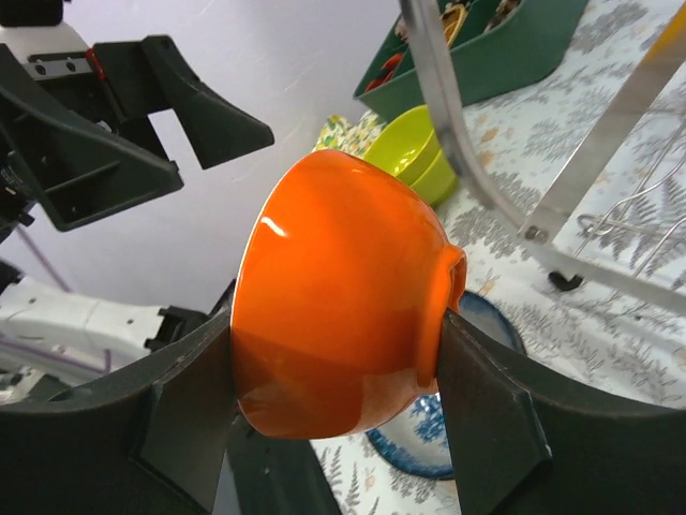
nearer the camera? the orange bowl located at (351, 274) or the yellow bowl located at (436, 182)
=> Looks like the orange bowl.
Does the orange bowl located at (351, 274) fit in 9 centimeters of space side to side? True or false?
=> True
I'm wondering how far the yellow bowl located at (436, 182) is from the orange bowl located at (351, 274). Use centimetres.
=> About 33.9 centimeters, straight-line.
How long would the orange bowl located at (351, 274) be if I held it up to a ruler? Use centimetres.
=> 9.1 centimeters end to end.
